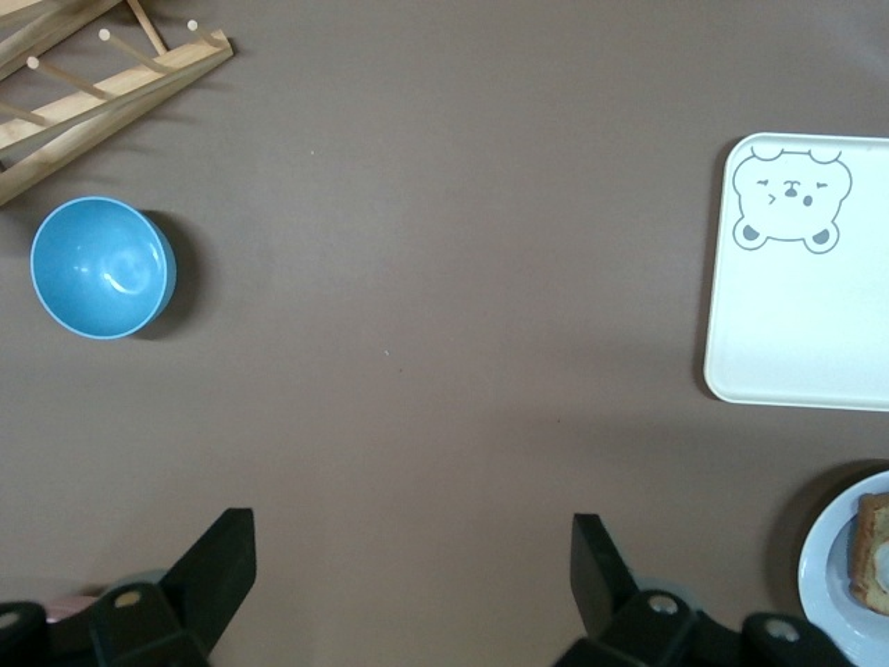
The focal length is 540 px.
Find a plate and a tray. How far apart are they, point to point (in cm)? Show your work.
Plate: pixel (859, 631), depth ≈ 55.1 cm
Tray: pixel (798, 334), depth ≈ 54.3 cm
Difference across the image ≈ 31.3 cm
Depth difference = 55.1 - 54.3 = 0.8 cm
Distance = sqrt(difference across the image^2 + depth difference^2) = sqrt(31.3^2 + 0.8^2) = 31.3 cm
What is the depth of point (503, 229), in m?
0.55
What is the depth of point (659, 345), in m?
0.55
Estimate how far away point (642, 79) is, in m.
0.53
